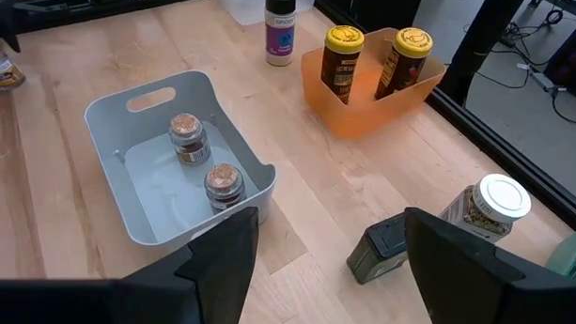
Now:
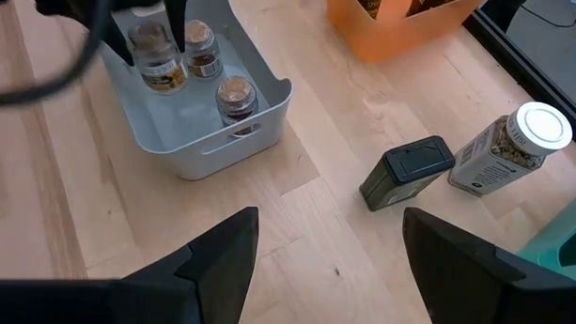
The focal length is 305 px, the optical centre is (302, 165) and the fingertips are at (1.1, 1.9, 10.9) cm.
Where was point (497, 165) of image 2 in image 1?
[472, 232]
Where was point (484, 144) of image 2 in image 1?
[457, 212]
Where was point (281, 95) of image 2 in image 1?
[266, 180]
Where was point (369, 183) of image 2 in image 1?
[355, 257]
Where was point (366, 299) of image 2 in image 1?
out of view
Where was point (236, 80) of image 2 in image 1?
[224, 167]
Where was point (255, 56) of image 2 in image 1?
[240, 142]
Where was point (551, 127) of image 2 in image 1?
[511, 196]
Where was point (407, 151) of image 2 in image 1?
[387, 226]
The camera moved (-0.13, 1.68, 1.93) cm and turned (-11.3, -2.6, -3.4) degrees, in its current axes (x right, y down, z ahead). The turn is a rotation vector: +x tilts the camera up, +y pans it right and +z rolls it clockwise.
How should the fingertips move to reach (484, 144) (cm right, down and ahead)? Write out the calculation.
Match in image 1: (457, 212)
Lens distortion: small, but the parallax is too slight for a reliable depth
Depth by eye ≈ 27.9 cm
Right of the camera ≈ 16.8 cm
Down from the camera ≈ -2.0 cm
From the fingertips = (right, down, depth) - fingertips = (16.8, -2.0, 27.9) - (1.1, 1.9, 10.9) = (15.7, -3.9, 17.0) cm
Between the fingers? no
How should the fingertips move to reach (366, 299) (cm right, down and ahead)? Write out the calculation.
Match in image 1: out of view, so can't triangulate
Depth by eye ≈ 27.7 cm
Right of the camera = (x - centre x) × depth / focal length = (366 - 302) × 27.7 / 305 = 5.8 cm
Down from the camera = (y - centre y) × depth / focal length = (299 - 165) × 27.7 / 305 = 12.2 cm
From the fingertips = (right, down, depth) - fingertips = (5.8, 12.2, 27.7) - (1.1, 1.9, 10.9) = (4.7, 10.3, 16.8) cm
Between the fingers? no
